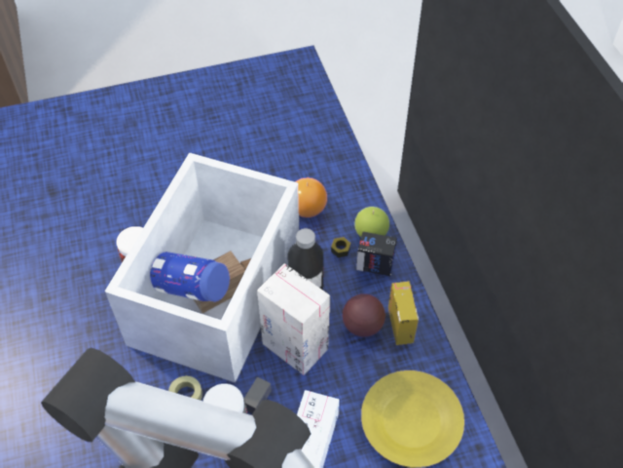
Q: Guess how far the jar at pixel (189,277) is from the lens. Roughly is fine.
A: around 4 feet
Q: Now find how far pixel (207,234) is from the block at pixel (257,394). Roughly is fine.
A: around 1 foot
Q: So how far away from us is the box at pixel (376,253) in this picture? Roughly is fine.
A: around 5 feet
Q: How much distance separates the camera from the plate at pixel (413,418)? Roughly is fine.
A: around 4 feet
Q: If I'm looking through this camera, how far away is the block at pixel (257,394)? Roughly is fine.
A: around 4 feet
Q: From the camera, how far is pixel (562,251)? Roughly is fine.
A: around 5 feet
